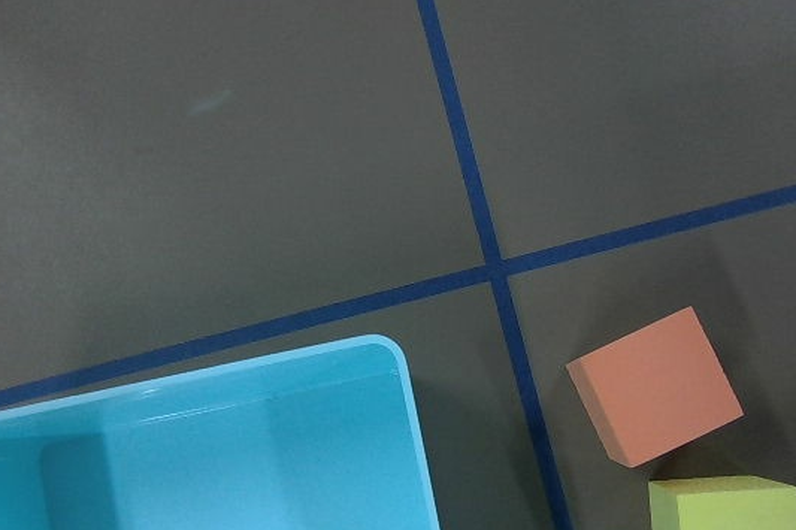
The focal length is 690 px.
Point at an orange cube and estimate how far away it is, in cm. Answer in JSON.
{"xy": [656, 390], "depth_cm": 34.8}
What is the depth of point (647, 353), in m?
0.350
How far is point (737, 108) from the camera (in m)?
0.414
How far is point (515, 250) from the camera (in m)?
0.413
